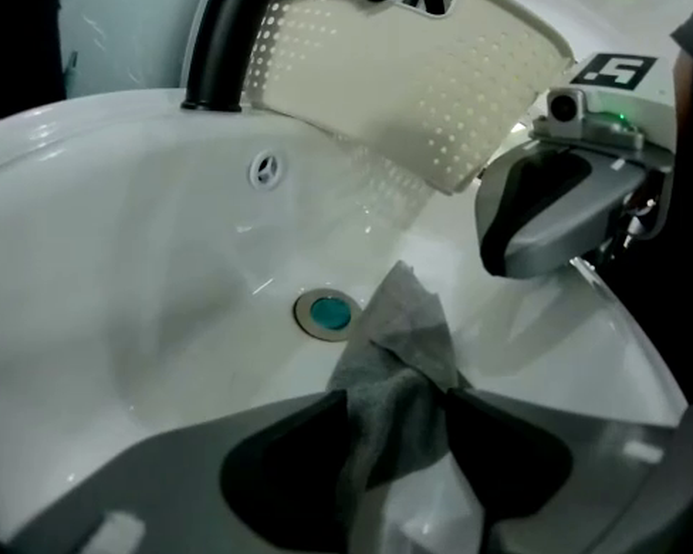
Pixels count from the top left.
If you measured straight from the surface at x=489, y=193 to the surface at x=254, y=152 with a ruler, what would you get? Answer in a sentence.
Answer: The surface at x=254, y=152 lies at a distance from the surface at x=489, y=193 of about 14.1 cm.
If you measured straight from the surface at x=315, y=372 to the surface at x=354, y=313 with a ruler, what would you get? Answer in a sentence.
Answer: The surface at x=354, y=313 lies at a distance from the surface at x=315, y=372 of about 6.7 cm.
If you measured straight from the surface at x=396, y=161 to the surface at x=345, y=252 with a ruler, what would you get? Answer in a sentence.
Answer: The surface at x=345, y=252 lies at a distance from the surface at x=396, y=161 of about 11.9 cm.
